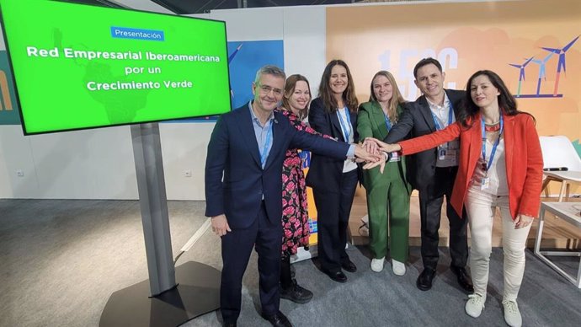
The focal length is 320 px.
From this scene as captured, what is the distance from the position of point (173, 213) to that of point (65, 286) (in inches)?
66.6

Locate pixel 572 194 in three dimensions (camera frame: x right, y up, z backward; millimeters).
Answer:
(3720, -406, -4230)

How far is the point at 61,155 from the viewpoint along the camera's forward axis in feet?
15.7

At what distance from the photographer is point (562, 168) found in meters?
3.61

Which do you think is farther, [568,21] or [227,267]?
[568,21]

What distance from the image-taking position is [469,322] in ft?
7.13

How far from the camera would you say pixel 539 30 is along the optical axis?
3.84m

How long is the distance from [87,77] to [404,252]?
2633 millimetres

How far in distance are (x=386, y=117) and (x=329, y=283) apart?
1.43 meters

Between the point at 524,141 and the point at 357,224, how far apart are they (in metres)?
2.00

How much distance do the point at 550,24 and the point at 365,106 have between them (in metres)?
3.07

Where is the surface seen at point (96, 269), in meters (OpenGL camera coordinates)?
(-1.83, -0.99, -3.01)

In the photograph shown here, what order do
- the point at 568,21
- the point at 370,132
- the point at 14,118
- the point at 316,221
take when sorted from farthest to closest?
1. the point at 14,118
2. the point at 568,21
3. the point at 316,221
4. the point at 370,132

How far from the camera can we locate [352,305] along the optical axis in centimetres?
239

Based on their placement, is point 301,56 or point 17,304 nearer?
point 17,304

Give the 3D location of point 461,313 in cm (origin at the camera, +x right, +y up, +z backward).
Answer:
(121, -106, -227)

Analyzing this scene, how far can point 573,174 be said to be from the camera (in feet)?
11.1

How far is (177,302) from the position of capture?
7.98ft

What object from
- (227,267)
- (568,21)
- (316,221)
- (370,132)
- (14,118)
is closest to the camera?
(227,267)

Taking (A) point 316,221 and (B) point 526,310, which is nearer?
(B) point 526,310

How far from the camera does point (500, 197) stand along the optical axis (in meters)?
2.08

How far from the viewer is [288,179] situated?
2197 millimetres

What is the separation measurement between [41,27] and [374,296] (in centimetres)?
271
